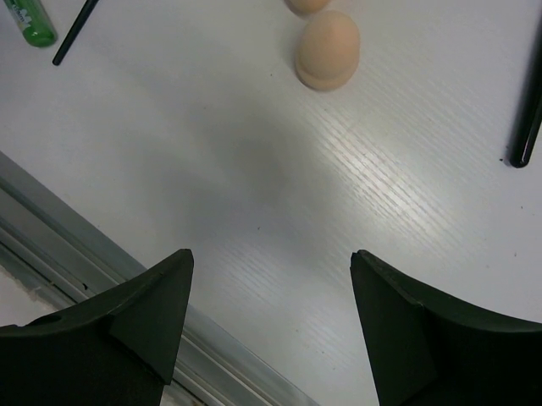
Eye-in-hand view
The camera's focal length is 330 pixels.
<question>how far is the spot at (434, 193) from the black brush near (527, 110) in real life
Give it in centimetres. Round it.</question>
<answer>approximately 8 cm</answer>
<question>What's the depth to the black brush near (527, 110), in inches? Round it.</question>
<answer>approximately 8 in</answer>
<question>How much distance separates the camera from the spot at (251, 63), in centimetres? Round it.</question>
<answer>approximately 22 cm</answer>
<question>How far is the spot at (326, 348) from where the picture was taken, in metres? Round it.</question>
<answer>approximately 0.26 m</answer>
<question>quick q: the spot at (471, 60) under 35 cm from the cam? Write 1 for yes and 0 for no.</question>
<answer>1</answer>
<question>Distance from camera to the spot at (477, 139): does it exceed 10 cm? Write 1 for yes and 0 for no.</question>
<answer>1</answer>
